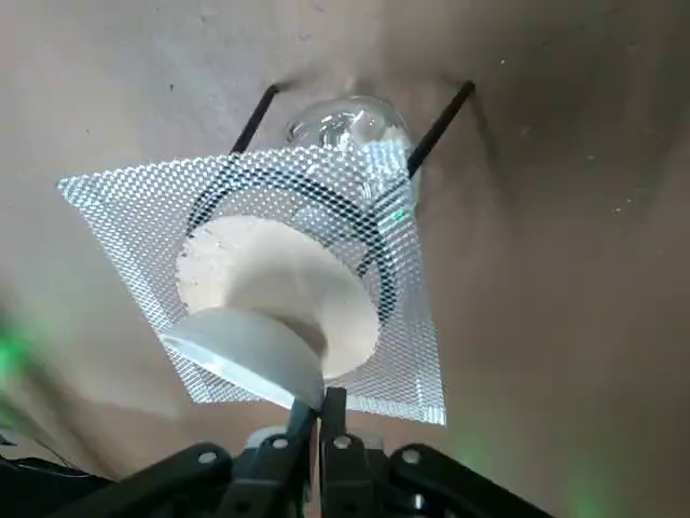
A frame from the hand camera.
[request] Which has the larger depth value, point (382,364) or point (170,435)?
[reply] point (170,435)
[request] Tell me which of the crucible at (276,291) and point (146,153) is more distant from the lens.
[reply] point (146,153)
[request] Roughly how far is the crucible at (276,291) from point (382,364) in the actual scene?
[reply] approx. 5.1 cm
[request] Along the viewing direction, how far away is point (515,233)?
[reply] approx. 25.7 cm
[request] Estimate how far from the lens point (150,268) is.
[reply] approx. 16.8 cm
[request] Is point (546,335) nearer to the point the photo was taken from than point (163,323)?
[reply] no
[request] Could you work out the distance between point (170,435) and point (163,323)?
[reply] approx. 49.0 cm
